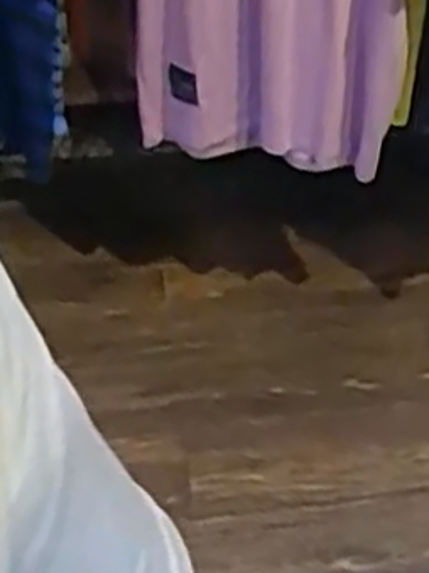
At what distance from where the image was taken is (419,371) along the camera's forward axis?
186.0 cm

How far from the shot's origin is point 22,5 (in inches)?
61.08

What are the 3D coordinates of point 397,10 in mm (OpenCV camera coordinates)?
(267, -401, 1546)

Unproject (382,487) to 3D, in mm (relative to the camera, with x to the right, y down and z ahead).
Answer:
(274, 328, 1732)

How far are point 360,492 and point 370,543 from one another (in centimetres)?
9.1

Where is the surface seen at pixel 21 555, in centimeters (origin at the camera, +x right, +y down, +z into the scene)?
(-5.9, 8.2, 33.8)

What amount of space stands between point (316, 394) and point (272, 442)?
0.385ft

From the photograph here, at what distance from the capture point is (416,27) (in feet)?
5.173

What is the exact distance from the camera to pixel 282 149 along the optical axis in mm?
1720

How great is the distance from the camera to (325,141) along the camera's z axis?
1.715m

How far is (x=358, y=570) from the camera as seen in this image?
5.370 feet

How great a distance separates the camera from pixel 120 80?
195.9 centimetres

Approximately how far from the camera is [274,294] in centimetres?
198.1

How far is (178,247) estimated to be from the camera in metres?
2.044
